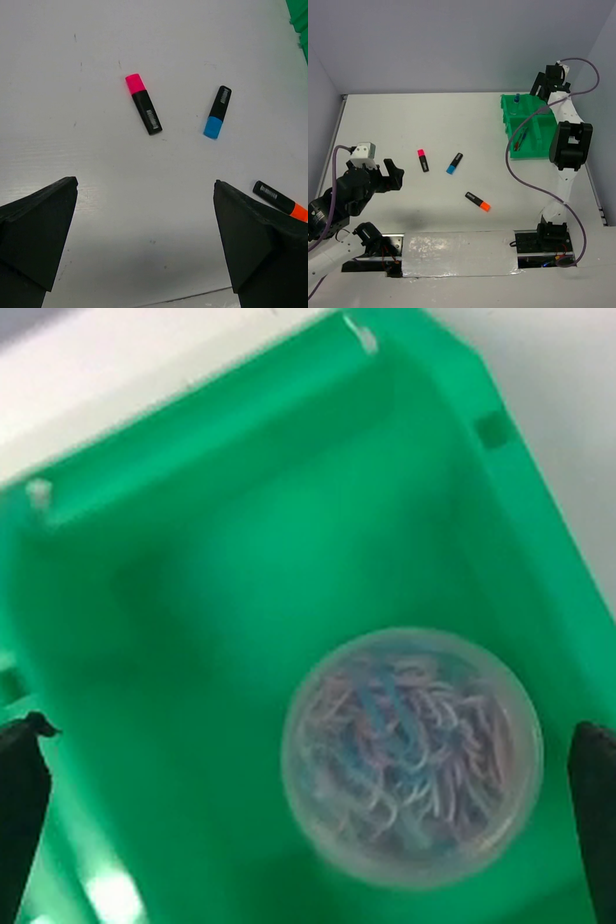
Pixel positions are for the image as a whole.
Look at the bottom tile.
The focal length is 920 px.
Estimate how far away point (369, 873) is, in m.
0.21
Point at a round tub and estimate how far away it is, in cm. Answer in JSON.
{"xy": [412, 755], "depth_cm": 21.1}
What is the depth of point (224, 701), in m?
0.26
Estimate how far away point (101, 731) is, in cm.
20.7
